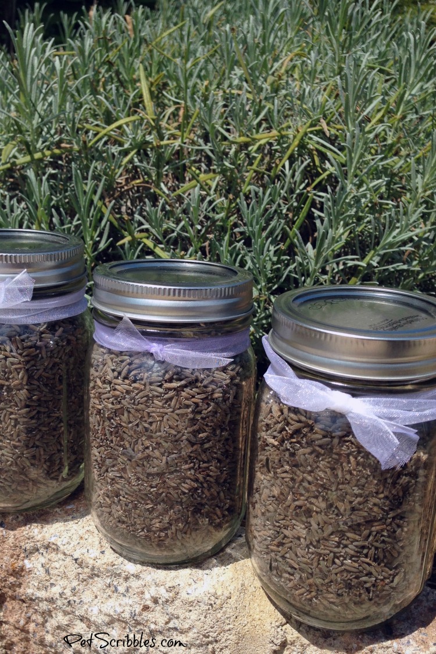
point (360, 439) camera depth: 38.4cm
depth reading for the purple sheer ribbon at (174, 346): 41.5cm
point (317, 339) depth: 38.7cm
estimated 3D distance, point (404, 367) to the purple sheer ribbon at (174, 346): 10.3cm
the jar filled with dried lavender at (169, 406) depth estimate: 41.7cm
